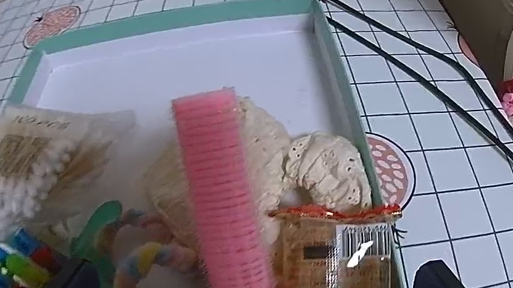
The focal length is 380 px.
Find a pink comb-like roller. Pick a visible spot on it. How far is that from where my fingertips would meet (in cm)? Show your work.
Where the fingertips would meet: at (256, 254), depth ≈ 12.9 cm
Pink comb-like roller: at (234, 253), depth ≈ 12.7 cm
Ahead = object depth - fingertip depth = 12.7 - 12.9 = -0.2 cm
Right of the fingertips ≈ -0.8 cm
Down from the fingertips ≈ -0.1 cm
Total distance = √(ahead² + right² + down²) = √((-0.2)² + (-0.8)² + (-0.1)²) = 0.8 cm
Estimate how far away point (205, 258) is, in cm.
13.0
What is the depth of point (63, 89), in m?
0.273
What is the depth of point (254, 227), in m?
0.128
